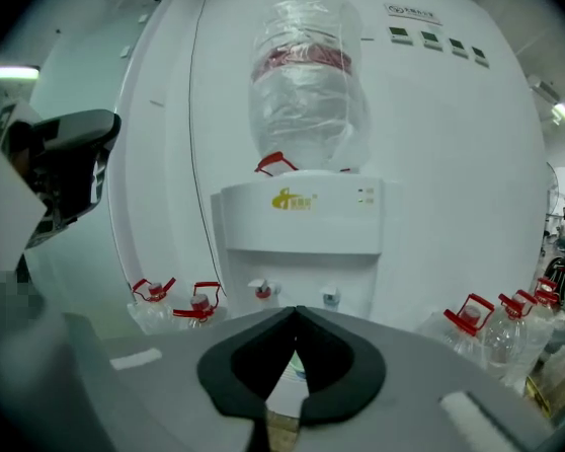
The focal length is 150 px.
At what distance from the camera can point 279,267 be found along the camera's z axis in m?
0.278

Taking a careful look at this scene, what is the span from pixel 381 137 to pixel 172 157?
94.3cm

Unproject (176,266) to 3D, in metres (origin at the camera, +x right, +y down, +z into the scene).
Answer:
(-0.641, 0.236, 0.815)

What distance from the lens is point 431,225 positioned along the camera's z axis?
36.3cm

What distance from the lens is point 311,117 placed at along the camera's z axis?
0.236 m

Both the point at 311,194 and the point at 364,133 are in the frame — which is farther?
the point at 364,133

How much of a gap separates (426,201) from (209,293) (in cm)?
86.4

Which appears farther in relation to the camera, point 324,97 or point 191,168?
point 191,168

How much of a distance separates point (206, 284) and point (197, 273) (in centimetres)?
23.2

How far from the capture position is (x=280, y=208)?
221 millimetres

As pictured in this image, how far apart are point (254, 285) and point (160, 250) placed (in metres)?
0.802

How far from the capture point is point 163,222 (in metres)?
0.753

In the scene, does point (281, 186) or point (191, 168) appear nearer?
point (281, 186)

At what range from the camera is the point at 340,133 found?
238 millimetres

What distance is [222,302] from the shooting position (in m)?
0.568

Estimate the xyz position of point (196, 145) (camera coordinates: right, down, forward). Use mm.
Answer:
(-397, -369, 615)

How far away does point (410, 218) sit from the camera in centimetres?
38.7

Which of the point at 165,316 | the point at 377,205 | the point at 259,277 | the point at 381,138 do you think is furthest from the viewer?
the point at 165,316

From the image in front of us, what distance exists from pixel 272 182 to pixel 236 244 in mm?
123

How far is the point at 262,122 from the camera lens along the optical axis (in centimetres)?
28.3

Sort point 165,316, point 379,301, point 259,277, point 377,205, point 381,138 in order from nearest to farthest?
point 377,205 < point 379,301 < point 259,277 < point 381,138 < point 165,316

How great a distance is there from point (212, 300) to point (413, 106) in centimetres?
101.3

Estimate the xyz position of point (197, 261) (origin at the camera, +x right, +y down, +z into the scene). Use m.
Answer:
(-0.449, 0.187, 0.748)
